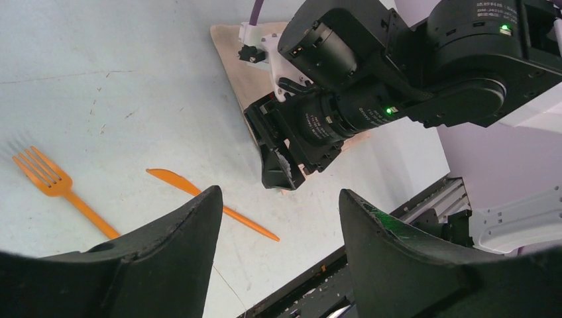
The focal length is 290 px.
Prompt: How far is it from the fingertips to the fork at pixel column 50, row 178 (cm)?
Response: 23.6 centimeters in a straight line.

